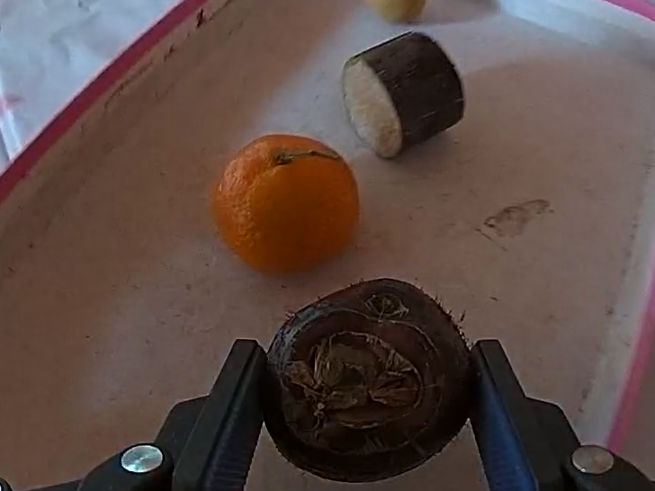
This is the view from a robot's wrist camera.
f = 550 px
Query: 7.1cm wide hole, the orange near <284, 200> pass or not
Result: yes
Query: What depth would a depth sensor at the camera report for the orange near <284, 200> (cm)? Digits only.
Result: 13.4
